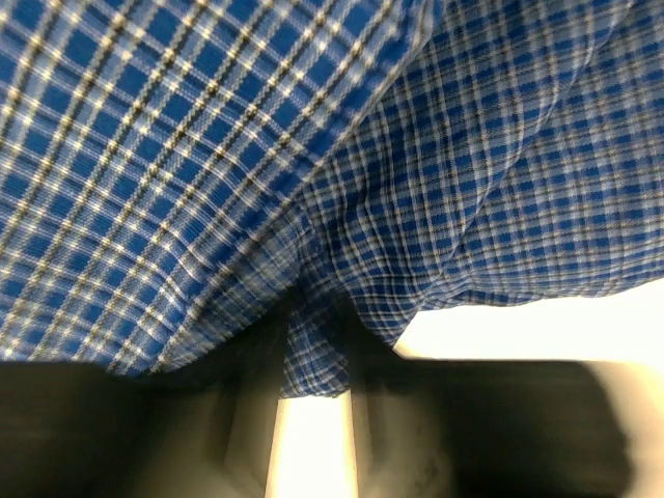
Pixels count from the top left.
Compute the norm of the vector from point (120, 337) to the checked cloth at (468, 156). 10.1 cm
distance from camera to the checked cloth at (468, 156)? 11.5 cm
what is the distance from camera to point (413, 133) minus the distance to point (159, 281) 3.6 cm
Work out how far point (211, 220) is from the camera's viewpoint. 8.2 cm
Work out how far point (661, 268) is from the camera's viewpoint. 13.3 cm
Check whether the distance from the camera to point (120, 337) exceeds 20 cm. No
